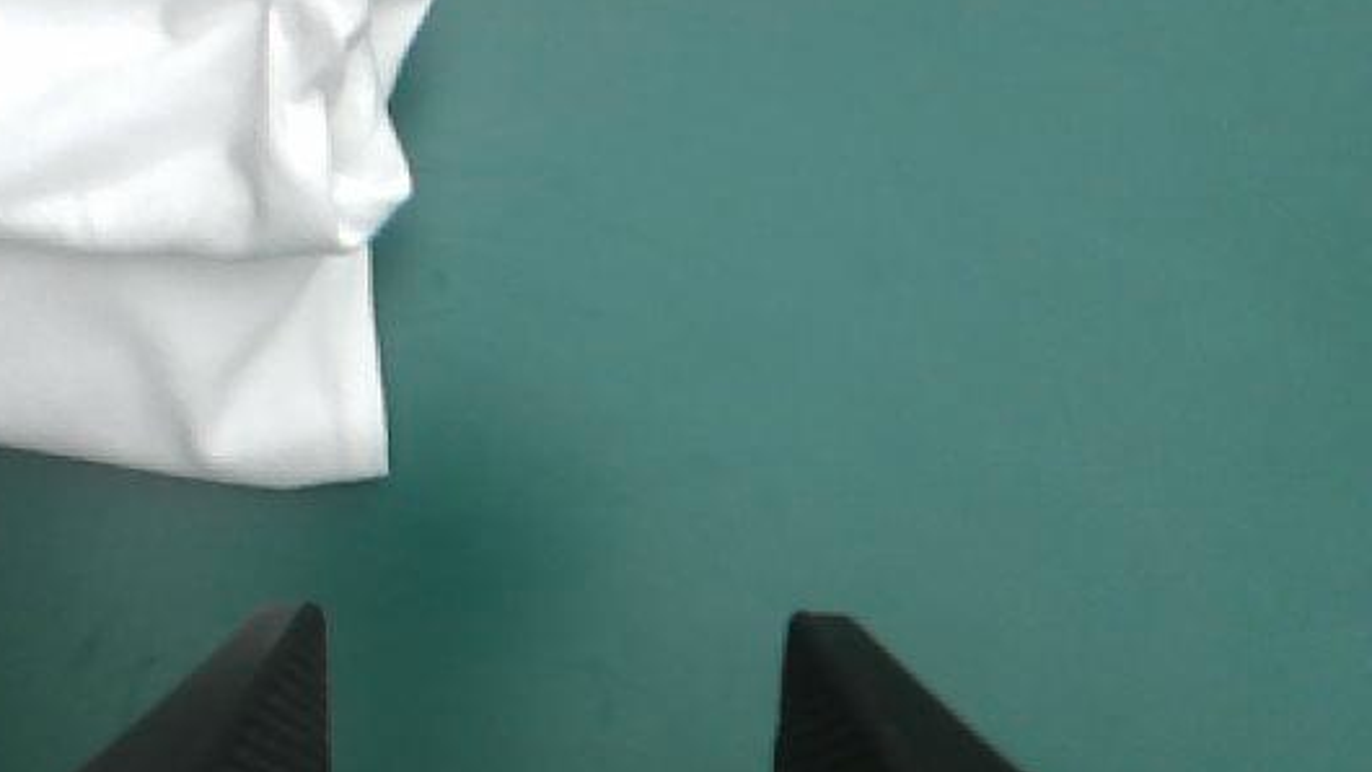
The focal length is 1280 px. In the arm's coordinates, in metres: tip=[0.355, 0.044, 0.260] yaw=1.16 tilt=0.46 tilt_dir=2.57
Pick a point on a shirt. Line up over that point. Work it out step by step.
Shirt: at (29, 143)
Going straight down, the gripper lands at: (480, 569)
Gap right in the image ≈ -0.089 m
Gap up in the image ≈ 0.081 m
Image right, in the arm's axes = (cos(yaw), sin(yaw)) = (cos(1.16), sin(1.16)) = (0.399, 0.917)
Image up, in the arm's axes = (-sin(yaw), cos(yaw)) = (-0.917, 0.399)
Move = gap right × image right + gap up × image up = -0.089 × (0.399, 0.917) + 0.081 × (-0.917, 0.399) = (-0.110, -0.049) m
Goal = tip + move = (0.355, 0.044) + (-0.110, -0.049) = (0.245, -0.005) m
Distance to move = √((-0.110)² + (-0.049)²) = 0.120 m
Lined up before moving (within 0.02 m)? 0.120 ≥ 0.02, so no
